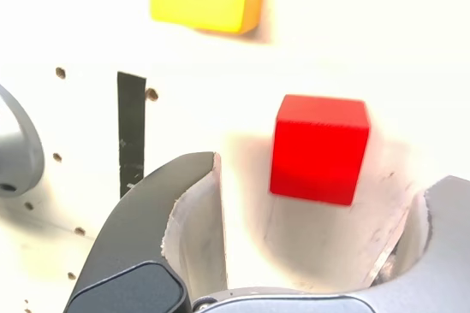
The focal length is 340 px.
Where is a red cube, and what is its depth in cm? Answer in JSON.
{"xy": [321, 148], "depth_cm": 14.8}
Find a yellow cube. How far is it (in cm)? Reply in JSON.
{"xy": [203, 2], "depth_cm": 13.1}
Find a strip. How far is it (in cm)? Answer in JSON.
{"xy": [130, 131], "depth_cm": 22.0}
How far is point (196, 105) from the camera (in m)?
0.198
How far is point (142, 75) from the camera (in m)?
0.198
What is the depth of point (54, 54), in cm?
20.8
